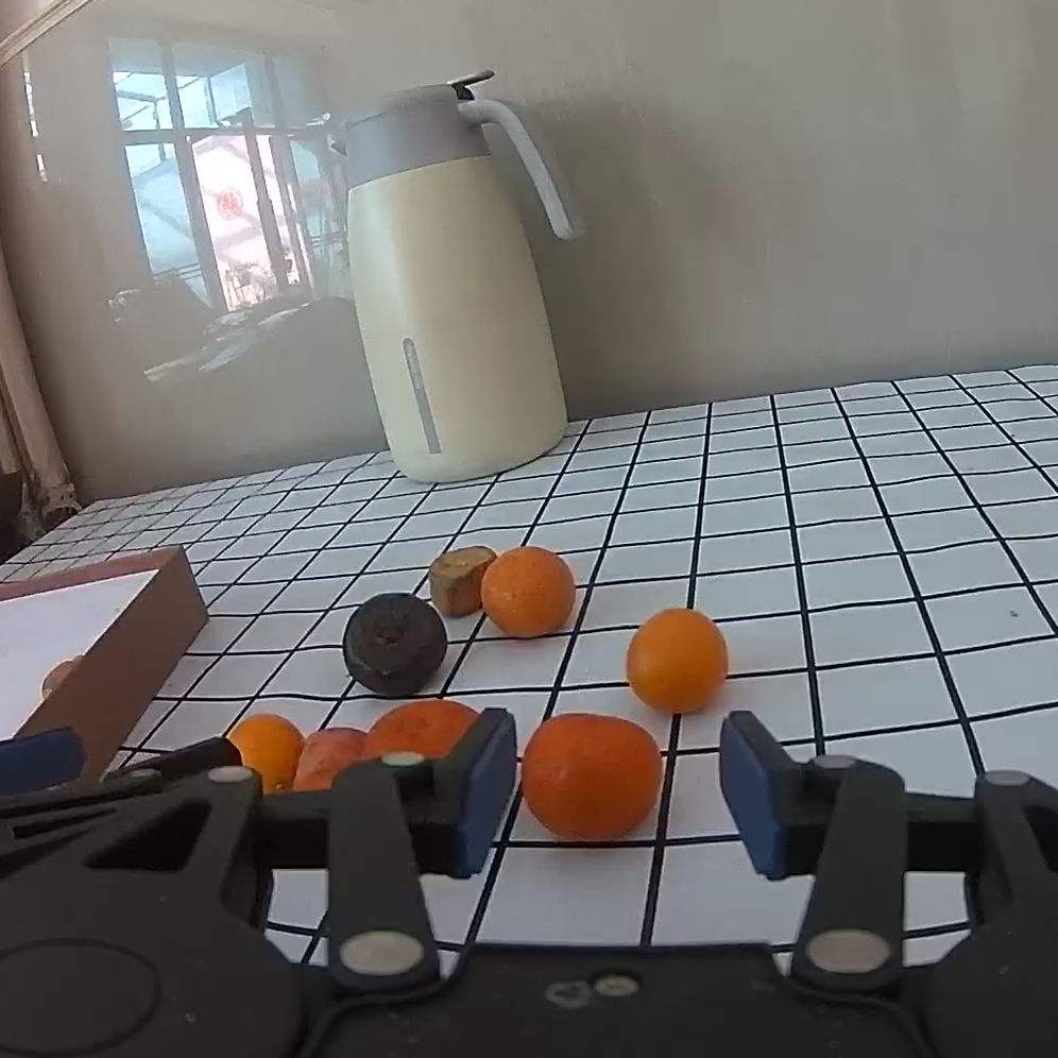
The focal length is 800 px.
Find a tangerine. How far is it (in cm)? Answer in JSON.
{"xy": [593, 775], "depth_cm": 20.6}
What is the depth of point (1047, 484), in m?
0.370
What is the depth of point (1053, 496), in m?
0.357
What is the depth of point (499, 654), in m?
0.325
